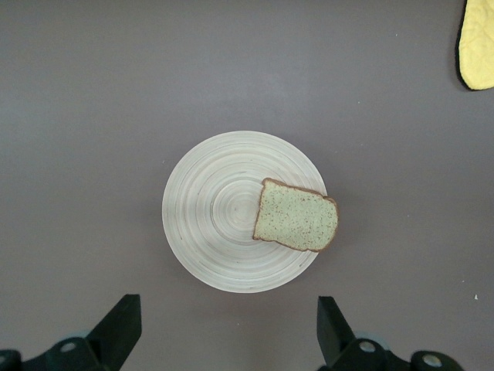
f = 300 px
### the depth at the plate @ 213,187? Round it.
The plate @ 213,187 sits about 55cm away.

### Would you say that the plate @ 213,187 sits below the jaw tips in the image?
No.

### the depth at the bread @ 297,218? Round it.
The bread @ 297,218 sits about 52cm away.

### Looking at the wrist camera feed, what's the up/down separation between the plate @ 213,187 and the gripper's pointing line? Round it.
Just 3cm up.

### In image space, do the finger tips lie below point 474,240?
Yes.

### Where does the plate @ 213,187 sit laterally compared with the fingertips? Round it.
6cm to the left, approximately.

